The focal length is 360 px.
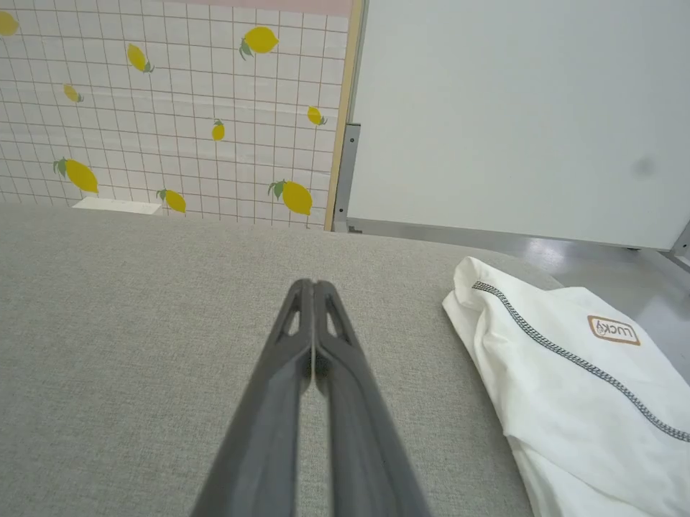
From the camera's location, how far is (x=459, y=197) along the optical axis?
45.25 inches

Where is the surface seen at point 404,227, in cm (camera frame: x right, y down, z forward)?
(19.7, -10.3, 123.6)

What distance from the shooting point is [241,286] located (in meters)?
0.317

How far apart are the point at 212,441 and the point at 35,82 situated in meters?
1.019

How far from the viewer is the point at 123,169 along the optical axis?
2.870 feet

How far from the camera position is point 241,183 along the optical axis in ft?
3.000

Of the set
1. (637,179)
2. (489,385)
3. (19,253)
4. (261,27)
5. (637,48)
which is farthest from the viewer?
(637,179)

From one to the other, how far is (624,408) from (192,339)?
290 mm

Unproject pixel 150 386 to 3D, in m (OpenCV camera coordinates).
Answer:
(-0.126, 0.084, 0.216)

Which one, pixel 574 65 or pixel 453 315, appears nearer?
pixel 453 315

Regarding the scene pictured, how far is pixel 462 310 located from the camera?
0.324 metres

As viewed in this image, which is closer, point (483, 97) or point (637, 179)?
point (483, 97)

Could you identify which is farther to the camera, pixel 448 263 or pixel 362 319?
pixel 448 263

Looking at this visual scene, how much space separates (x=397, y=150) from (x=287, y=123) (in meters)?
0.364

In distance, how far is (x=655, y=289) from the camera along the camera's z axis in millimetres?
1204

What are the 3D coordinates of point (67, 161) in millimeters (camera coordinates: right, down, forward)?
(-743, -263, 853)

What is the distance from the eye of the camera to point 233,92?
2.611ft

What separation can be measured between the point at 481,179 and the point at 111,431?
3.715 feet

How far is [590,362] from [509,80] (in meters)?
0.933

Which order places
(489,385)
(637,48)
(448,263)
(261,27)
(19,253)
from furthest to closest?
(637,48) > (261,27) > (448,263) > (19,253) > (489,385)

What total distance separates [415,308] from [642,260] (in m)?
1.436

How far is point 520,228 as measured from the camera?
4.007 feet

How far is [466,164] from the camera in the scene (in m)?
1.097
